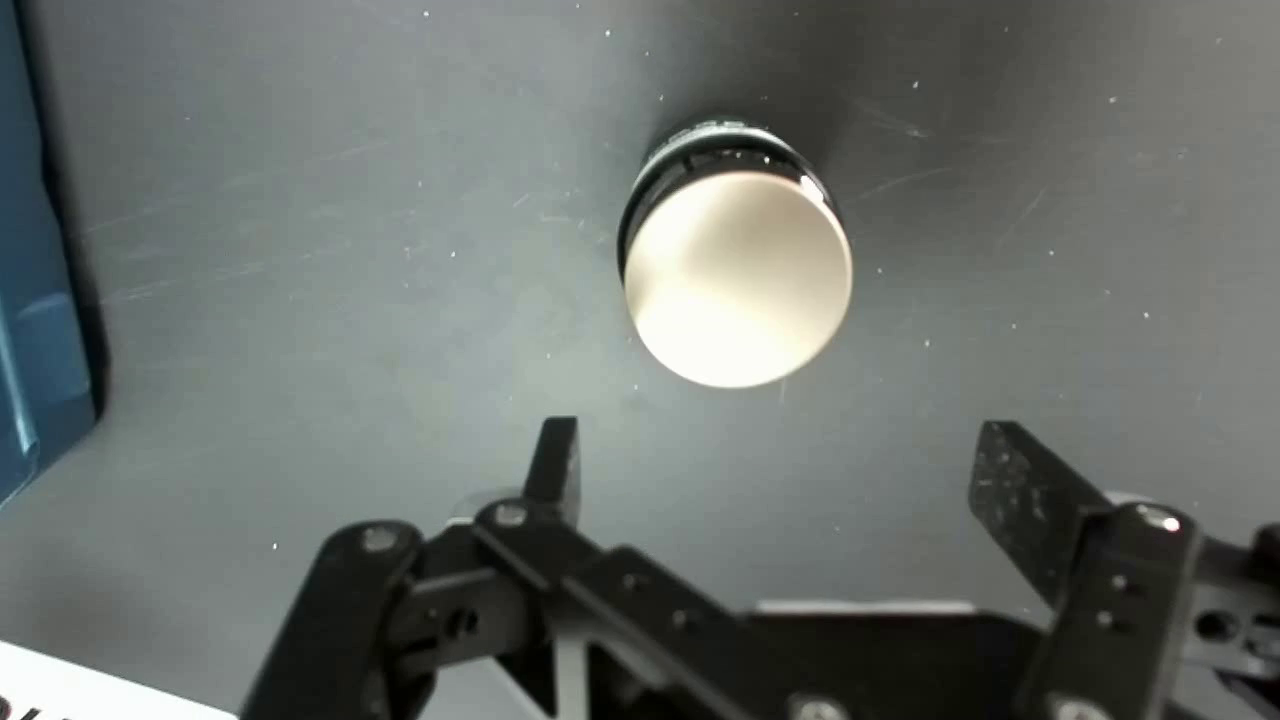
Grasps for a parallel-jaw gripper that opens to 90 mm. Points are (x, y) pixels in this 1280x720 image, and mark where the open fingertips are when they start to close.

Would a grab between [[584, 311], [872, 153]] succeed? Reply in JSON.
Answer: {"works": true}

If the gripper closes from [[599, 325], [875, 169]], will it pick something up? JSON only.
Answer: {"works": true}

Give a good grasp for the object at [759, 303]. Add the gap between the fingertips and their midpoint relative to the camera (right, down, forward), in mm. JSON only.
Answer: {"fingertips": [[586, 278], [870, 217]], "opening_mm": 80, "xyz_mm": [23, -32, 205]}

